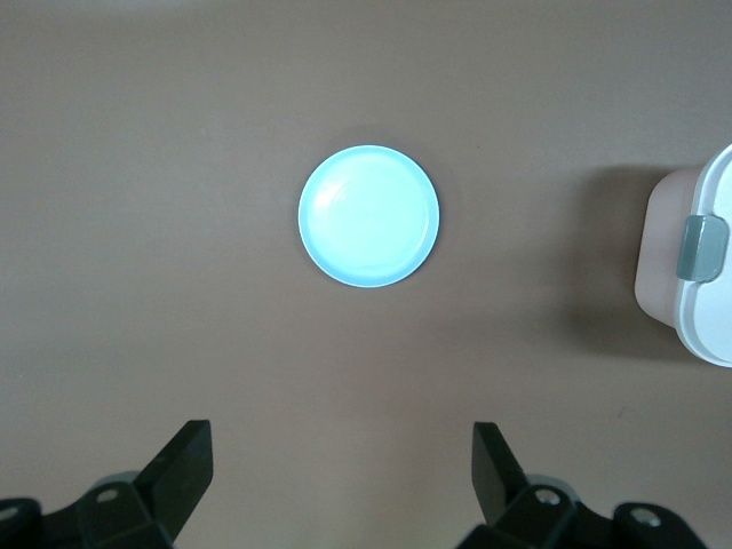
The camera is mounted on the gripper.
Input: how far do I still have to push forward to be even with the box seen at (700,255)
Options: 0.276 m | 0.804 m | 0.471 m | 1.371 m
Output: 0.276 m
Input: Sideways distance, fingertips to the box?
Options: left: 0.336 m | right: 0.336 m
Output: right: 0.336 m
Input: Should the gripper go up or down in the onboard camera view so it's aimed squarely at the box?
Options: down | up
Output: up
